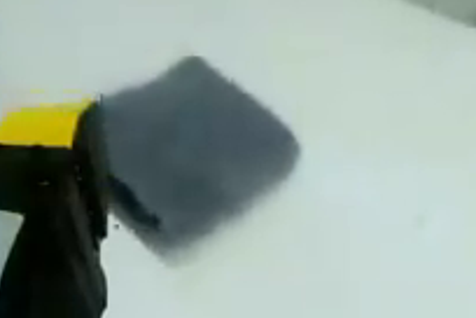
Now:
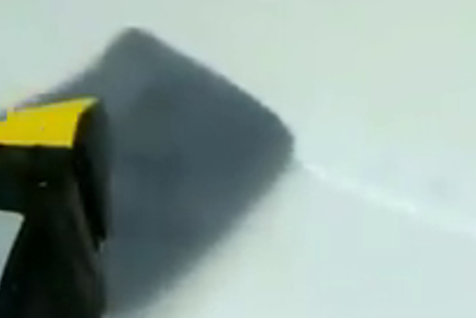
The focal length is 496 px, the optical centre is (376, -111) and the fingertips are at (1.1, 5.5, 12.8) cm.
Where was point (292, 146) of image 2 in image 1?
[299, 154]
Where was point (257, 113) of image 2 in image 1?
[277, 126]
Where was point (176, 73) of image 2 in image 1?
[220, 87]
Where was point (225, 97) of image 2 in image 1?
[258, 113]
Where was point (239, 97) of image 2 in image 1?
[264, 111]
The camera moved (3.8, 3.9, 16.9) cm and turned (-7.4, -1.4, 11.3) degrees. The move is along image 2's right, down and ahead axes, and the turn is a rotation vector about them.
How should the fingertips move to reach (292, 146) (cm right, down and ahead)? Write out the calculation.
In image 1: (299, 154)
Lens distortion: too large to triangulate
Depth ≈ 30.5 cm
Right of the camera ≈ -5.8 cm
Down from the camera ≈ 17.6 cm
Offset = (right, down, depth) − fingertips = (-5.8, 17.6, 30.5) − (1.1, 5.5, 12.8) = (-6.9, 12.1, 17.7) cm
Between the fingers? no
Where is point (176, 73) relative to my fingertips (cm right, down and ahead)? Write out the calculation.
In image 1: (220, 87)
Lens distortion: too large to triangulate
Depth ≈ 32.0 cm
Right of the camera ≈ -14.5 cm
Down from the camera ≈ 13.3 cm
Offset = (right, down, depth) − fingertips = (-14.5, 13.3, 32.0) − (1.1, 5.5, 12.8) = (-15.6, 7.8, 19.2) cm
Between the fingers? no
